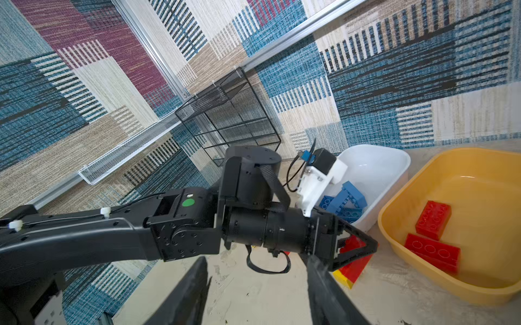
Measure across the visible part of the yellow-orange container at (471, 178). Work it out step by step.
Actual size ≈ 24.5 cm
Edges: (449, 150), (449, 291)
Size in pixels = 291 − 150 = 141 px
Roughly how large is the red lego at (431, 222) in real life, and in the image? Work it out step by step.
Actual size ≈ 6.7 cm
Edges: (425, 236), (441, 203)
Size in pixels = √((441 − 425)² + (236 − 203)²) = 37 px
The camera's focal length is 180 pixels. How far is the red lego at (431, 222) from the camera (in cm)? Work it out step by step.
Depth = focal length × actual size ÷ size in pixels = 180 × 6.7 ÷ 37 = 32.6 cm
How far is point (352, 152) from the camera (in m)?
0.519
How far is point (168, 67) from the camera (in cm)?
81.8
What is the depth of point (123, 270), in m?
0.682
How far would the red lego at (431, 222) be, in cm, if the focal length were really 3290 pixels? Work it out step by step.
Depth = focal length × actual size ÷ size in pixels = 3290 × 6.7 ÷ 37 = 595.8 cm
